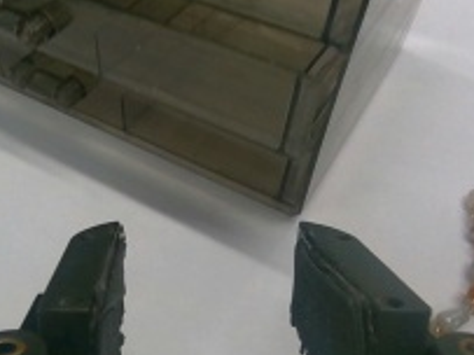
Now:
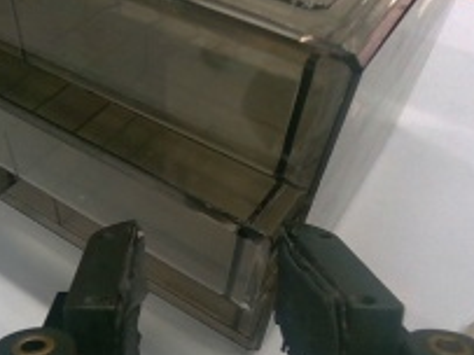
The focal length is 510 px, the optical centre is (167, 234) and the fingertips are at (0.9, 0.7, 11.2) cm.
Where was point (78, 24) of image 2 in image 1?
out of view
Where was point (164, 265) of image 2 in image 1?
[226, 132]
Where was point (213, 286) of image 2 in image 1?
[270, 139]
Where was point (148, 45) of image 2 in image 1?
out of view
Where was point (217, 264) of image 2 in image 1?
[276, 113]
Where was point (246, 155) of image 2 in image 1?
[299, 23]
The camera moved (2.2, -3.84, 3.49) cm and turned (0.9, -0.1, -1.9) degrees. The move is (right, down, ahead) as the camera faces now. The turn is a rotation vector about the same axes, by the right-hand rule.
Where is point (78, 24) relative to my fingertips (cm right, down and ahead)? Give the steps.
Same point in image 1: out of view, so can't triangulate
Depth by eye ~ 11.1 cm
Right of the camera = (x - centre x) * depth / focal length = (78 - 167) * 11.1 / 510 = -1.9 cm
Down from the camera = (y - centre y) * depth / focal length = (24 - 234) * 11.1 / 510 = -4.6 cm
From the fingertips = (right, down, depth) - fingertips = (-1.9, -4.6, 11.1) - (0.9, 0.7, 11.2) = (-2.8, -5.3, -0.1) cm
Would closing now pinch that exact spot? no
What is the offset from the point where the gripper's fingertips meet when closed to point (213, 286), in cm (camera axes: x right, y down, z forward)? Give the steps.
Same point in image 1: (270, 139)
Lens distortion: small
Without the rotation = (270, 139) rotated by (-0.9, 0.1, 1.9) degrees = (274, 151)
Shift in y = 151 - 286 = -135 px
Pixels from centre = 151 - 234 = -83 px
Depth = (focal length * move down - pixels from centre * move ahead) / shift = (510 * (-3.84) - (-83) * 3.49) / (-135) = (-1958.4 - (-289.67)) / (-135) = -1668.73 / (-135) = 12.4 cm
Right of the camera = (x - centre x) * depth / focal length = (213 - 167) * 12.4 / 510 = 1.1 cm
Down from the camera = (y - centre y) * depth / focal length = (286 - 234) * 12.4 / 510 = 1.3 cm
From the fingertips = (right, down, depth) - fingertips = (1.1, 1.3, 12.4) - (0.9, 0.7, 11.2) = (0.2, 0.6, 1.2) cm
Would closing now pinch that exact spot? maybe
